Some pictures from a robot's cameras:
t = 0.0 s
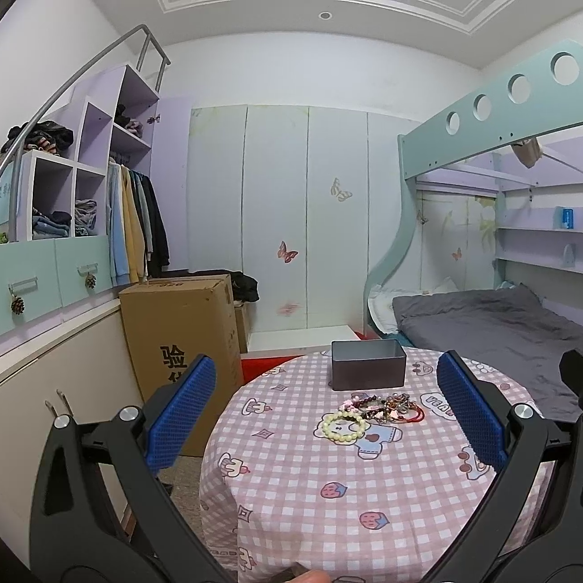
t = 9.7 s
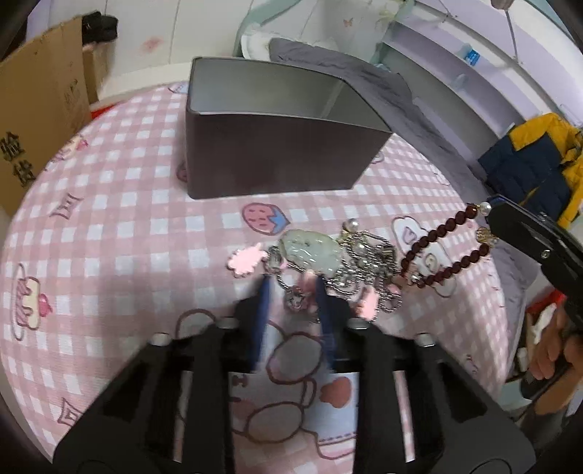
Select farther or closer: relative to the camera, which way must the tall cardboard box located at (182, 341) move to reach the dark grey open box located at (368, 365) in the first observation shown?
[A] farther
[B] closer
[B]
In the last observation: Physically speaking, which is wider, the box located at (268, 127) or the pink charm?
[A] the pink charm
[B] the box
[B]
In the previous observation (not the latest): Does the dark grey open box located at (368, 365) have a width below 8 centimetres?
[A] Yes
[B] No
[B]
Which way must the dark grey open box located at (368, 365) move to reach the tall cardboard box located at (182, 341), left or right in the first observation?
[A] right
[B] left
[B]
